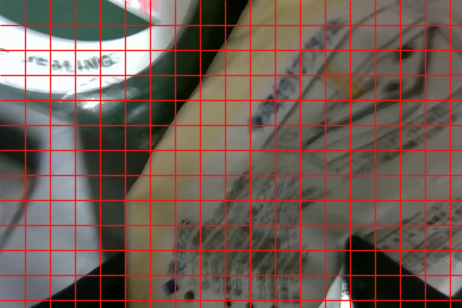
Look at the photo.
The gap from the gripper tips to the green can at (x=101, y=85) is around 68 mm.
